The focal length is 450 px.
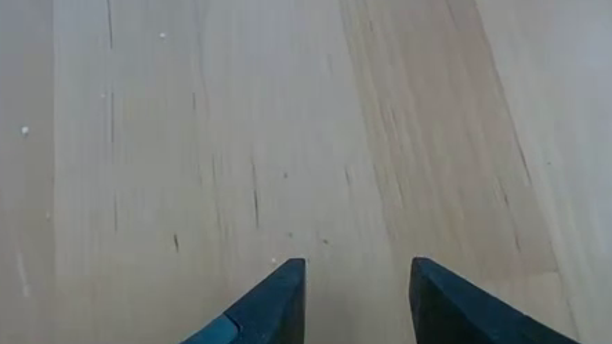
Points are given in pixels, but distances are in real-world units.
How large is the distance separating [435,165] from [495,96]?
0.032m

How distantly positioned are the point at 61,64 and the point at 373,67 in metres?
0.098

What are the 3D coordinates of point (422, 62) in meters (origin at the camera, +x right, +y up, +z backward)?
(0.037, 0.035, -0.146)

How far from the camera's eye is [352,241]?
0.126m

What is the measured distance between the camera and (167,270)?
12.2 centimetres

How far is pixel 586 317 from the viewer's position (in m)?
0.120

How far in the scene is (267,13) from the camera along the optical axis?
5.93 inches

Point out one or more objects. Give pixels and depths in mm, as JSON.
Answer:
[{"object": "bare tabletop", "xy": [214, 108], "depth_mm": 138}]

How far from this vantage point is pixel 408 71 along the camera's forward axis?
5.69 inches

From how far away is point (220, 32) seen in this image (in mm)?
148

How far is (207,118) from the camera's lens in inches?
5.40

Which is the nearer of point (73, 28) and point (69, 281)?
point (69, 281)

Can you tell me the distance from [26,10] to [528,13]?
16.7cm

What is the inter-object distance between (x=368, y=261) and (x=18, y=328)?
95 millimetres

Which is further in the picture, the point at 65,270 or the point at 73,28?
the point at 73,28

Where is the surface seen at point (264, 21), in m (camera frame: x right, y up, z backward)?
(-0.014, 0.049, -0.149)

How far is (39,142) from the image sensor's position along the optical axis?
133mm
